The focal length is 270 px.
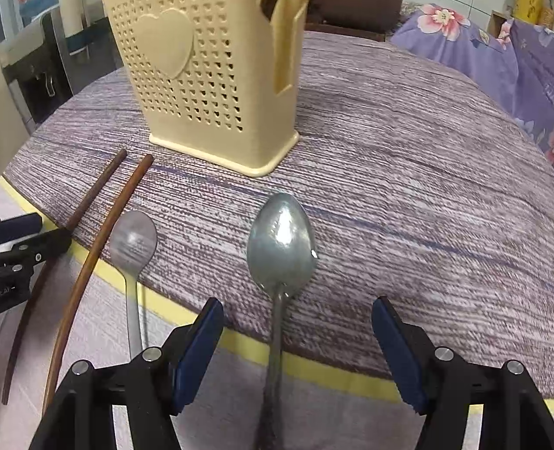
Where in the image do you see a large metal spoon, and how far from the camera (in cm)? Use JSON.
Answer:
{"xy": [281, 251], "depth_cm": 13.0}

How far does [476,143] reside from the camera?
211 mm

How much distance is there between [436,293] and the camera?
126 mm

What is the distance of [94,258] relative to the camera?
0.148 m

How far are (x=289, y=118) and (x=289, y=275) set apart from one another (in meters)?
0.115

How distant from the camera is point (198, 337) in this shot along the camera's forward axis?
0.285ft

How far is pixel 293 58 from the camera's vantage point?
0.147m

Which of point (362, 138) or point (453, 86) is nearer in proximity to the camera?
point (362, 138)

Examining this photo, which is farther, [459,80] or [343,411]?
[459,80]

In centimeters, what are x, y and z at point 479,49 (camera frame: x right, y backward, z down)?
(49.8, -41.7, -45.5)

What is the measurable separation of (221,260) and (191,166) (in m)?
0.089

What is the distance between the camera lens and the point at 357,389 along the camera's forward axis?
10.1 cm

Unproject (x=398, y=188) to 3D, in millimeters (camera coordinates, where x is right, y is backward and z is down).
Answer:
(86, -175, -26)

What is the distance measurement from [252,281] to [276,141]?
0.327 ft

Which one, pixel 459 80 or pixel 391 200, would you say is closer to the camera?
pixel 391 200

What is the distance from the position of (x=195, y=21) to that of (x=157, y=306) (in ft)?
0.507

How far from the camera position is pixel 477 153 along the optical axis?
20.0 cm

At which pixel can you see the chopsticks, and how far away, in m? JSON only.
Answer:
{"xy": [98, 244], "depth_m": 0.153}

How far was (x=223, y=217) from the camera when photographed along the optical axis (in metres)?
0.166

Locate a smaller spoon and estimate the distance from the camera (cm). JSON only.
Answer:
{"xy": [133, 251], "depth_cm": 14.6}
